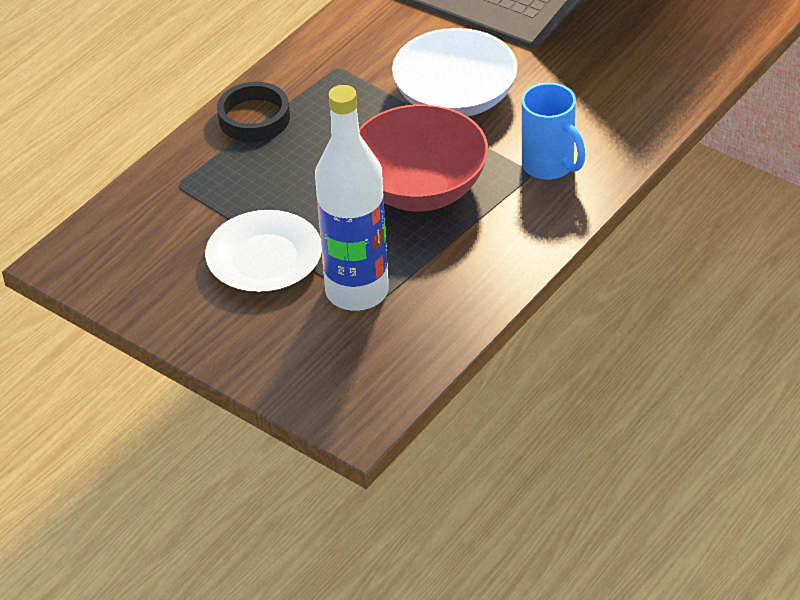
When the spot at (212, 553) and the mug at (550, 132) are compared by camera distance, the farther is the spot at (212, 553).
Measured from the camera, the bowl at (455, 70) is 2.75 meters away.
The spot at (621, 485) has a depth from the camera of 3.07 meters.
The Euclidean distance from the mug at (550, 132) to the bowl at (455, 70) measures 0.25 meters.
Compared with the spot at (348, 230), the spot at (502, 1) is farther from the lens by 0.48 meters.
